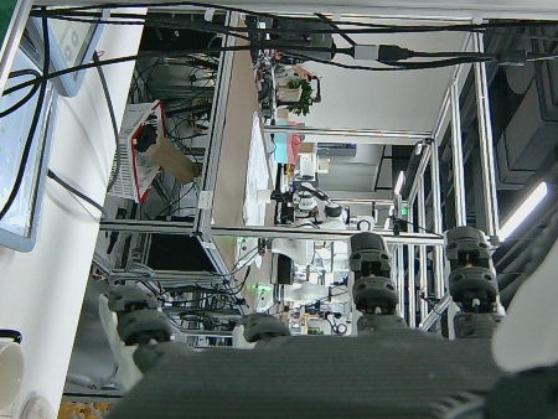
**Depth to the spot at pixel x=553, y=249, please. Measure in millimetres. Number only.**
97

**I'd like to know which is nearer the camera: the spot at pixel x=218, y=150 or the spot at pixel x=11, y=337.**
spot at pixel x=11, y=337

**How far into the scene is the spot at pixel x=88, y=98, counting from the camera? Measure in millimetres. Number only.**
1165

